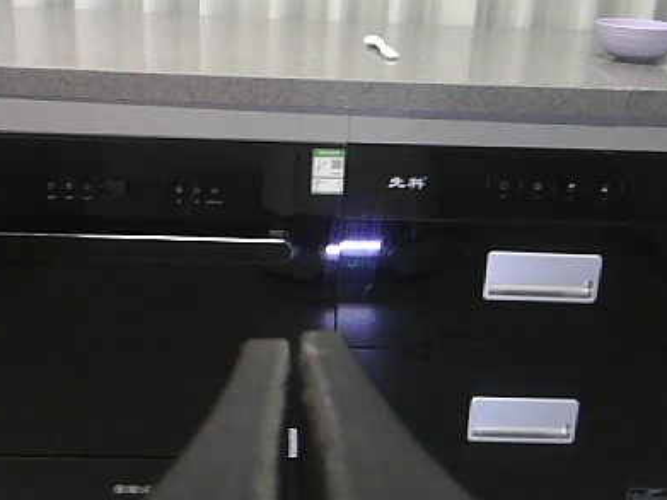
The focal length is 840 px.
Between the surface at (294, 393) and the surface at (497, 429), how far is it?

1.28 metres

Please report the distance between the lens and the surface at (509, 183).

1.19 metres

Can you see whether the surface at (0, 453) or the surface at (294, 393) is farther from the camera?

the surface at (0, 453)

